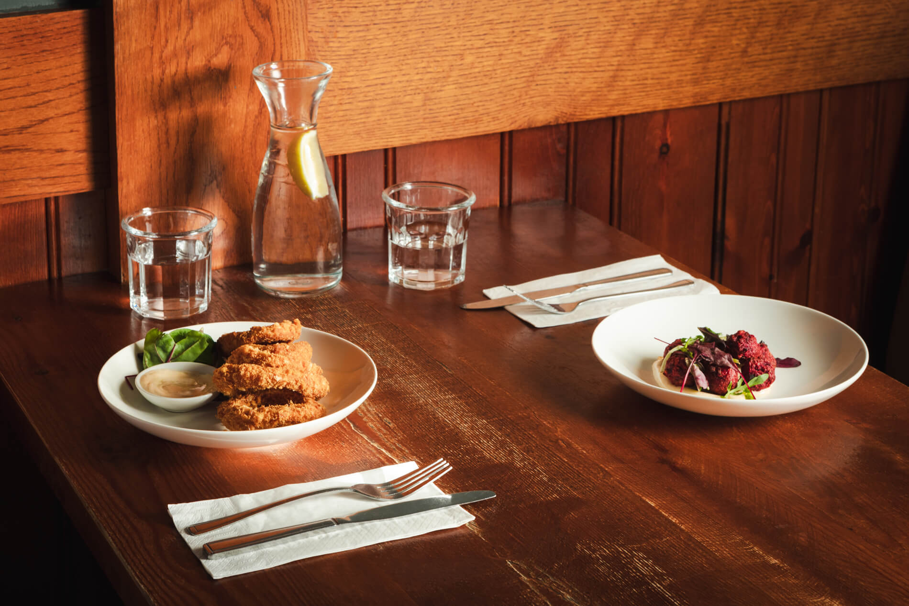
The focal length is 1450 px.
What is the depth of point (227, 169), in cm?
138.0
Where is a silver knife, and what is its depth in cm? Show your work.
Position in the image: (352, 518)
Endpoints: (202, 548), (491, 490)
Apparent size = √((491 - 202)² + (548 - 490)²) = 295 px
Physical size ≈ 19.8 cm
Distance from the camera = focal length · physical size / apparent size = 1450 · 19.8 / 295 = 97.3 cm
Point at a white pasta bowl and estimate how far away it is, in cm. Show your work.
Position in the image: (731, 316)
Endpoints: (594, 338), (867, 360)
Apparent size = √((867 - 594)² + (360 - 338)²) = 274 px
Physical size ≈ 22.8 cm
Distance from the camera = focal length · physical size / apparent size = 1450 · 22.8 / 274 = 120.7 cm
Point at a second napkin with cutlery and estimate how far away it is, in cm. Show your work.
Position in the image: (309, 513)
Endpoints: (181, 535), (472, 516)
Apparent size = √((472 - 181)² + (535 - 516)²) = 292 px
Physical size ≈ 19.6 cm
Distance from the camera = focal length · physical size / apparent size = 1450 · 19.6 / 292 = 97.3 cm
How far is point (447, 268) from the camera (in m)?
1.375
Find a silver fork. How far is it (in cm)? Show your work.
Position in the image: (364, 490)
Endpoints: (186, 528), (450, 470)
Apparent size = √((450 - 186)² + (528 - 470)²) = 270 px
Physical size ≈ 18.8 cm
Distance from the camera = focal length · physical size / apparent size = 1450 · 18.8 / 270 = 101.0 cm
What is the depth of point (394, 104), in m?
1.505
